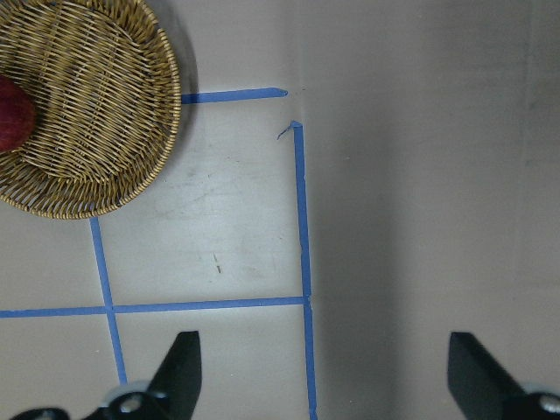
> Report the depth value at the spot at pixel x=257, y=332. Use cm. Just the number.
48.6
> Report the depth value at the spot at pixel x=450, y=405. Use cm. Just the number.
50.5
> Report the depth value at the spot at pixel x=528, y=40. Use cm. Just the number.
40.0
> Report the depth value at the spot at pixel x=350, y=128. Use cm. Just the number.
42.5
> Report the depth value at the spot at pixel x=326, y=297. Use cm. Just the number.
47.3
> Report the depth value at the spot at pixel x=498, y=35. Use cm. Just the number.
40.0
